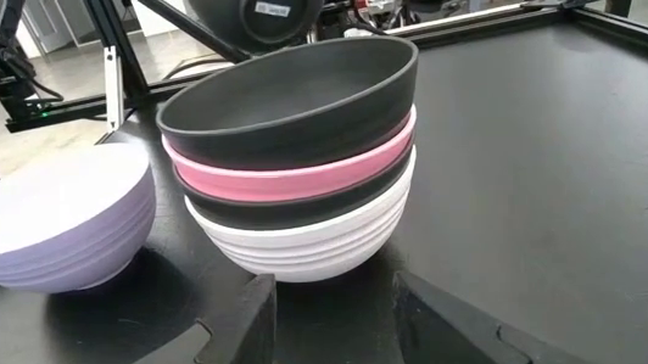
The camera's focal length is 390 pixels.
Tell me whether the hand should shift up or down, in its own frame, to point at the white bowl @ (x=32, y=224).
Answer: down
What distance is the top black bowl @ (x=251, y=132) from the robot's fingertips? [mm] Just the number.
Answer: 86
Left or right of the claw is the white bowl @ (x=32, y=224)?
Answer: left
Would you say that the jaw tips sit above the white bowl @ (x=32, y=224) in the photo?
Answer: no
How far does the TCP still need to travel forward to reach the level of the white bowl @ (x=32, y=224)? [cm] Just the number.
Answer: 22
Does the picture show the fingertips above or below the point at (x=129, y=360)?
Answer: above
